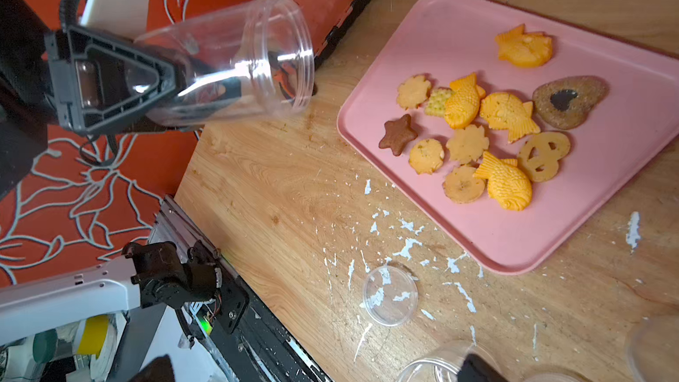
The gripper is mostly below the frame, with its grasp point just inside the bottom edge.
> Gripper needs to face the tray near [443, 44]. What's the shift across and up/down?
16.1 cm right and 9.1 cm up
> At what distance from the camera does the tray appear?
37.9 cm
